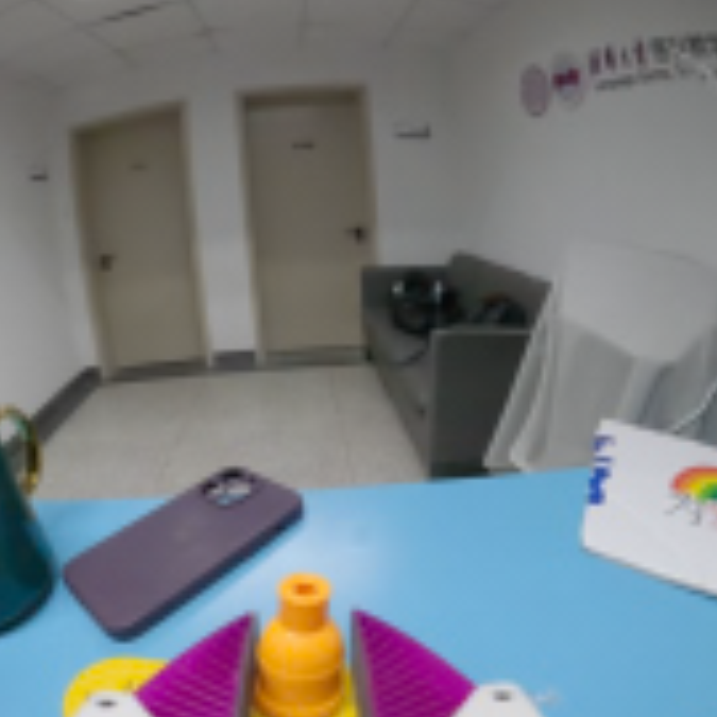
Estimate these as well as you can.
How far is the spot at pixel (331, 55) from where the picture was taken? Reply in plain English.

That's 2.95 metres.

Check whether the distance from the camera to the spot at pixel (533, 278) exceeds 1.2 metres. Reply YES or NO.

YES

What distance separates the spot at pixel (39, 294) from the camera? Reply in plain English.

Approximately 2.60 metres.

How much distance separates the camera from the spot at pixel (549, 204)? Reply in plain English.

2.16 metres.

